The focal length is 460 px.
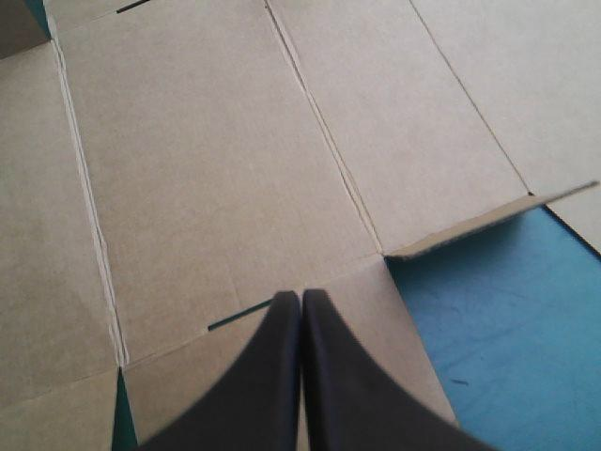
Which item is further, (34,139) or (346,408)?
(34,139)

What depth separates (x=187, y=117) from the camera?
0.348 metres

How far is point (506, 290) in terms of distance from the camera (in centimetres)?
27.9

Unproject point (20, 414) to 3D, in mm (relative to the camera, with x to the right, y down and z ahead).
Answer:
(-176, 136, 298)

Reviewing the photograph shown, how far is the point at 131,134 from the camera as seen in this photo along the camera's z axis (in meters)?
0.351

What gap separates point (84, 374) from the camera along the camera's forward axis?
11.82 inches

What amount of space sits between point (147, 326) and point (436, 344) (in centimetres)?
18.1

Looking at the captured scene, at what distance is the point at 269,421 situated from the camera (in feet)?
0.212

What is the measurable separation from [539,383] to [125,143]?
1.030 feet

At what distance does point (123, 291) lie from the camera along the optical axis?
12.36 inches

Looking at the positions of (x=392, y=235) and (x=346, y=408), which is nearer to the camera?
(x=346, y=408)

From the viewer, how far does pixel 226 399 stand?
7.1cm

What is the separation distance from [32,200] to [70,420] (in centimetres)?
15.7

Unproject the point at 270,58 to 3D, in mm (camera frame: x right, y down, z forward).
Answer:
(-20, -109, 353)

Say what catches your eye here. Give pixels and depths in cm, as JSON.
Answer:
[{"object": "bare teal-green cover", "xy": [507, 320], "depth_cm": 27.4}]

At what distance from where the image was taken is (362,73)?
33.7 cm

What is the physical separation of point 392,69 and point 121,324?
255mm
